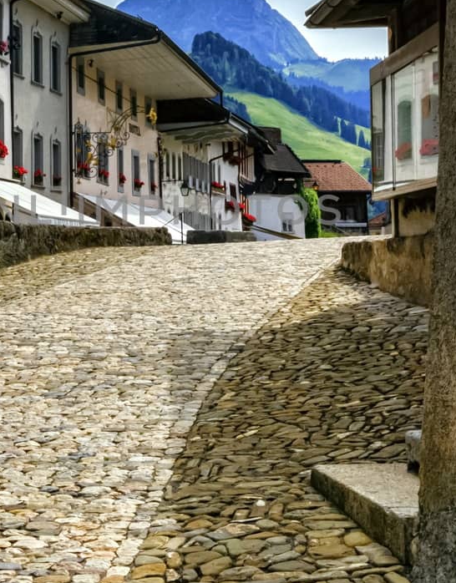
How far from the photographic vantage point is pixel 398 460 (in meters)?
7.37

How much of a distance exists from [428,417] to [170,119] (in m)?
47.8

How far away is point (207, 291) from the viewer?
17068 millimetres

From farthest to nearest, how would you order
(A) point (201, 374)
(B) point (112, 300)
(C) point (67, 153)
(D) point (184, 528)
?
(C) point (67, 153), (B) point (112, 300), (A) point (201, 374), (D) point (184, 528)

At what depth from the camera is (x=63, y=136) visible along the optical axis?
39.1m

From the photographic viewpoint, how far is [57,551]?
6.42 meters

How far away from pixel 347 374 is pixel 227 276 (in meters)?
9.12

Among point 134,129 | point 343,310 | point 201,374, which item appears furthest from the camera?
point 134,129

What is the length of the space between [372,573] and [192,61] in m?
39.8

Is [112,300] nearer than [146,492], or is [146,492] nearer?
[146,492]

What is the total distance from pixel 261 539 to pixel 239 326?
7.29m

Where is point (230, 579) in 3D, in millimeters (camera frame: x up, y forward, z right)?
(-1238, 5796, 5)

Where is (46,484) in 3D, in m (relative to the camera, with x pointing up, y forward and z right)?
(-1.13, 7.73, -1.06)

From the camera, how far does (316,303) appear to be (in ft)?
47.4

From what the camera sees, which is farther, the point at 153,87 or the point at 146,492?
the point at 153,87

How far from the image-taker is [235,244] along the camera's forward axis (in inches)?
1084

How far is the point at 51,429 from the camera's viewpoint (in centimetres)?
919

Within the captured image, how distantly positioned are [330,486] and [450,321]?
6.40 ft

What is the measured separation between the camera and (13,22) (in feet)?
115

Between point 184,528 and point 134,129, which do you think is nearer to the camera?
point 184,528

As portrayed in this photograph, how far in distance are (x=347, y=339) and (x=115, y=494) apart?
4.45 meters

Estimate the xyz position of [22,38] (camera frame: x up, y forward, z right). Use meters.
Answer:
(6.93, 35.50, -5.63)

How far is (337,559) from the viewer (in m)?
5.83
